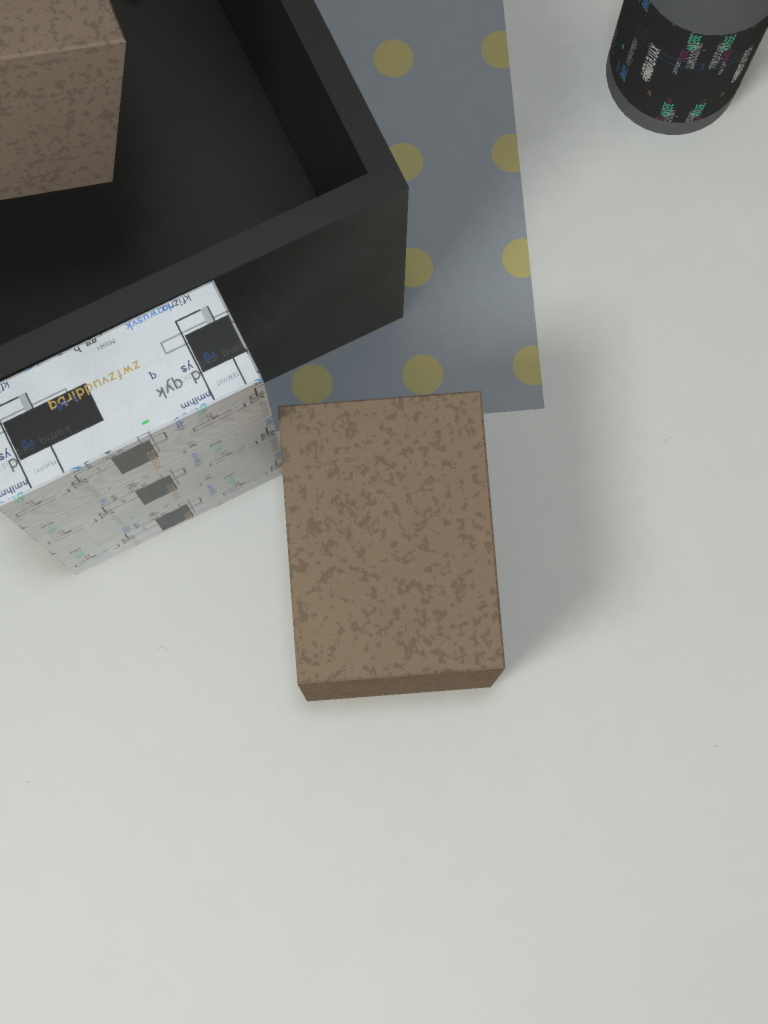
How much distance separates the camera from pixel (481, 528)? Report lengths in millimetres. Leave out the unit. 720
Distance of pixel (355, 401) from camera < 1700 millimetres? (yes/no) yes
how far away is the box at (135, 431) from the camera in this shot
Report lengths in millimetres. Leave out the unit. 648
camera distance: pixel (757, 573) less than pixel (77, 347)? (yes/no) no
